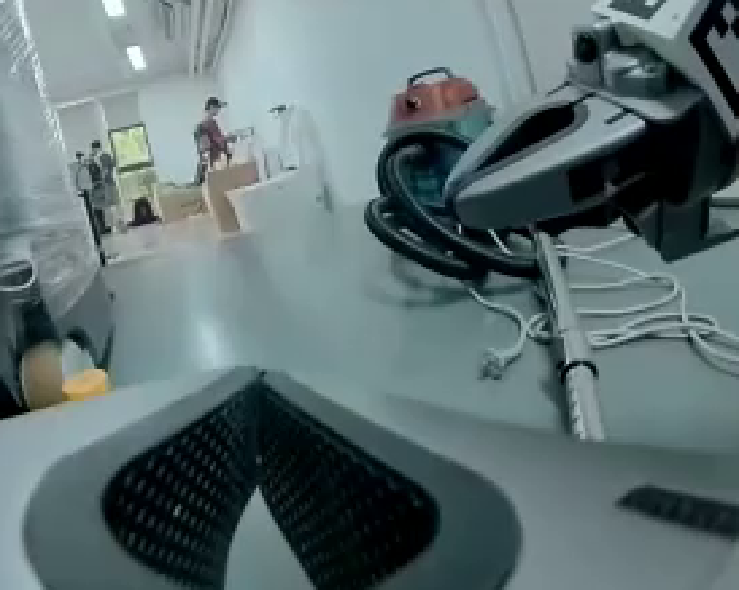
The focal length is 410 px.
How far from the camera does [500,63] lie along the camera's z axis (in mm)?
1205

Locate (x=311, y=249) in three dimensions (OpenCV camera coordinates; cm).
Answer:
(-19.3, -15.2, 138.4)

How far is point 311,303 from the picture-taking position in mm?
920

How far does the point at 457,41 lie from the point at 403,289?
1009mm

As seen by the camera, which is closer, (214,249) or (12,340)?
(12,340)

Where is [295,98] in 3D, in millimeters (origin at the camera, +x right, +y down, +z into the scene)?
(-554, -1580, 2986)

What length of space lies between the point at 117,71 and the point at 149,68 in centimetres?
40.0

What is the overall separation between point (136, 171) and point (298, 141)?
2.375 m

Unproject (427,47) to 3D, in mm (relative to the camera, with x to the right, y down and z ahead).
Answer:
(279, -967, 1459)

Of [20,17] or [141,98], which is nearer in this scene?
[20,17]

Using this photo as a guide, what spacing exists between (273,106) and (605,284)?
3675 millimetres

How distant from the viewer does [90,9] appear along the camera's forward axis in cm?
291.9

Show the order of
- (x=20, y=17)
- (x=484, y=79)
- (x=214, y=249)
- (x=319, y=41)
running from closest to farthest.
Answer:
(x=20, y=17), (x=484, y=79), (x=214, y=249), (x=319, y=41)

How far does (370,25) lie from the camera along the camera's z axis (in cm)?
171.0

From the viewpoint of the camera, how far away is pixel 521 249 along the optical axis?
85.6cm

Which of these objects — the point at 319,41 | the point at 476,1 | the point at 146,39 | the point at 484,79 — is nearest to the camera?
the point at 476,1

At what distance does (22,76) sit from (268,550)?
0.784 meters

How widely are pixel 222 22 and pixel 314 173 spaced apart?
2616mm

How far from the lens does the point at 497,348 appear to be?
24.36 inches

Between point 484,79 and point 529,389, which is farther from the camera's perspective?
point 484,79

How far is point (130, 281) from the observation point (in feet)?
4.569

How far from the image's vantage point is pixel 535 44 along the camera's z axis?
1.054 m

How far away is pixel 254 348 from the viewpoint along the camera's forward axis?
29.41 inches
